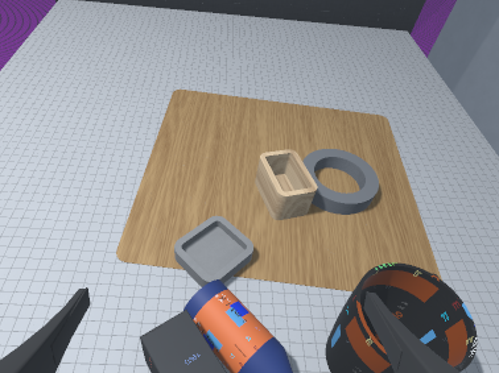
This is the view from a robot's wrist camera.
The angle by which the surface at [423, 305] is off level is 88 degrees.
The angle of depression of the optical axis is 46 degrees.
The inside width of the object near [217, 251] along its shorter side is 55 mm.
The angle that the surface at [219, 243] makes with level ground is 0 degrees.
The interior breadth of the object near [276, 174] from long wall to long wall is 41 mm.
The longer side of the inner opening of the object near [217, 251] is 63 mm.
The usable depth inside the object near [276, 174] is 42 mm.
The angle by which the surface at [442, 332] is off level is 88 degrees.
